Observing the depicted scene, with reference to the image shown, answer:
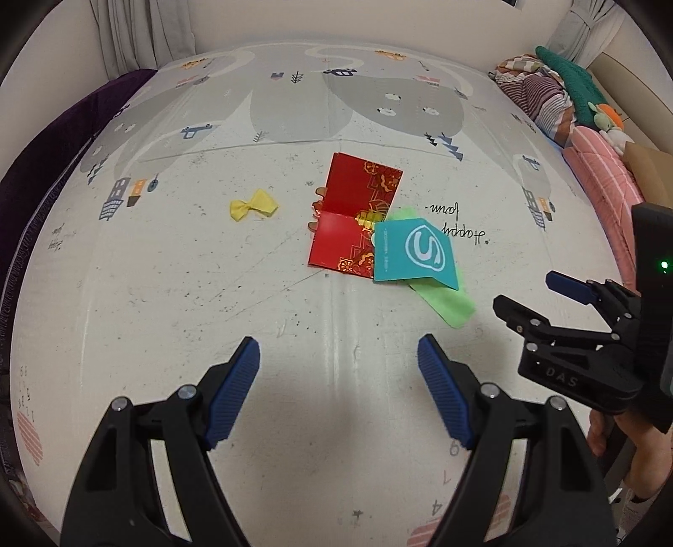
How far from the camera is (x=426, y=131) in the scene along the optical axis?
1.515ft

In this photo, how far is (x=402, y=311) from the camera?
0.990 feet

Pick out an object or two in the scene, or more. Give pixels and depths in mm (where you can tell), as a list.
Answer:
- dark purple cloth [38,147]
- green paper strip [445,303]: 308 mm
- folded red envelope [358,210]: 335 mm
- play mat [168,294]: 282 mm
- small yellow wrapper [253,205]: 339 mm
- plush toy [604,122]

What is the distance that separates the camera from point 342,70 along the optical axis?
588 mm

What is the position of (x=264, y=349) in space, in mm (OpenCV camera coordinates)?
(-82, 84, 269)

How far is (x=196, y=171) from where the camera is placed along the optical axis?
14.38 inches

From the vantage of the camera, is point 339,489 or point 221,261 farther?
point 221,261

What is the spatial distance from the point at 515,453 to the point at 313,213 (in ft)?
1.465

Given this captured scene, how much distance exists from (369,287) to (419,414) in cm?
16.4

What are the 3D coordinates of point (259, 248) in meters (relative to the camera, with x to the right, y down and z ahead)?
(-0.101, -0.033, 0.319)

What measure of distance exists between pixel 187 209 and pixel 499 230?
501 mm

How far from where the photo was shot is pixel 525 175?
17.83 inches

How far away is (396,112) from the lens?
0.487 m

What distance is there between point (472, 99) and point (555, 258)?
0.585 meters

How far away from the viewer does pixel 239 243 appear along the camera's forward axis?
319mm

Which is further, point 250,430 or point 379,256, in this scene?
point 379,256

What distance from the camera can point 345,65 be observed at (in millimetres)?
613

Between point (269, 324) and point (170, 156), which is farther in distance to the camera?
point (170, 156)
